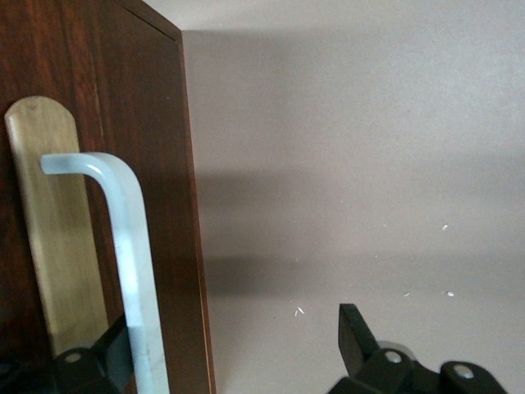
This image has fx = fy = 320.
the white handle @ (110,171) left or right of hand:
left
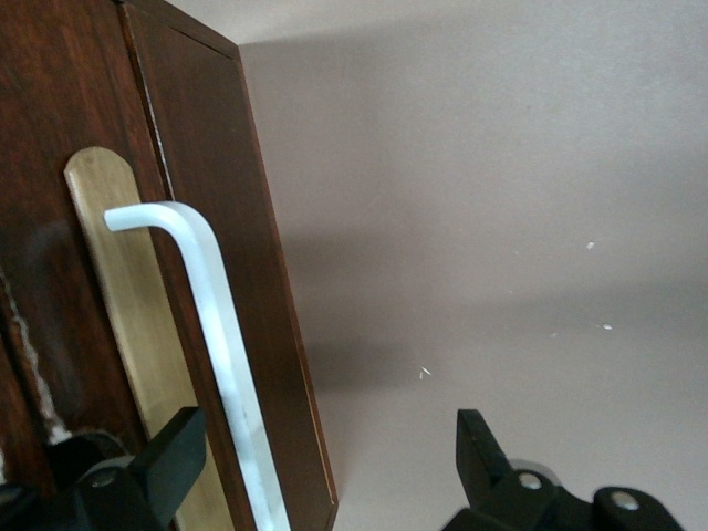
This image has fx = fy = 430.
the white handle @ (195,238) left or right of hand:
left
